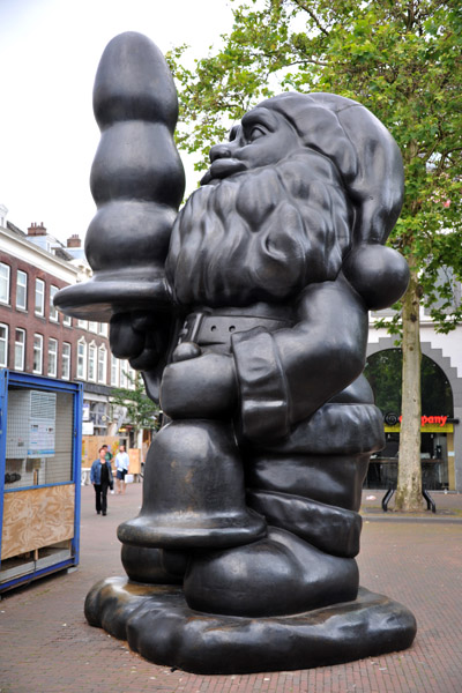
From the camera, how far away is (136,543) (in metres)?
4.09

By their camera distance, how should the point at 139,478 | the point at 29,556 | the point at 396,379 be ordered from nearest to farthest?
the point at 29,556 → the point at 396,379 → the point at 139,478

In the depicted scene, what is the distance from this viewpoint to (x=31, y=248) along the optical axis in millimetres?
32938

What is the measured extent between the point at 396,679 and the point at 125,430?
1454 inches

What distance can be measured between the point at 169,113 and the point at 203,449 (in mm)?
2575

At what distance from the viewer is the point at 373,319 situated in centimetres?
2405

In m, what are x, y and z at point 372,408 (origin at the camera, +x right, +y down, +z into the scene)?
(0.93, 0.41, 4.71)

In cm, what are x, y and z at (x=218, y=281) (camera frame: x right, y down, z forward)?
(-7, -40, 439)

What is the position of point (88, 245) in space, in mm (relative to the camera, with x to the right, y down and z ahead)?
(-1025, -726, 5137)

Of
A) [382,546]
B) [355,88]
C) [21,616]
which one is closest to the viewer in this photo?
[21,616]

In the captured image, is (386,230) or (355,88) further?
(355,88)

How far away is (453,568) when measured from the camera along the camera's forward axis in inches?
354

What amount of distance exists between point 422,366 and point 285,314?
20.5 meters

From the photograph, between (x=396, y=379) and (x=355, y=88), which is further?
(x=396, y=379)

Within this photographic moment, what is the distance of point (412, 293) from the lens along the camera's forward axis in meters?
15.7

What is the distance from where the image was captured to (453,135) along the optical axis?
1374 centimetres

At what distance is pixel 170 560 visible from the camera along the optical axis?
178 inches

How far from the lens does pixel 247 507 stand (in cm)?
434

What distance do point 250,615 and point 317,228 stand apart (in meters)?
2.28

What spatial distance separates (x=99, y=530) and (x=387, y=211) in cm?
990

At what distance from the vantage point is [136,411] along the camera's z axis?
37.1 metres

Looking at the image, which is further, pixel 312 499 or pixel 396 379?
pixel 396 379

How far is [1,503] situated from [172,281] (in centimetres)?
333
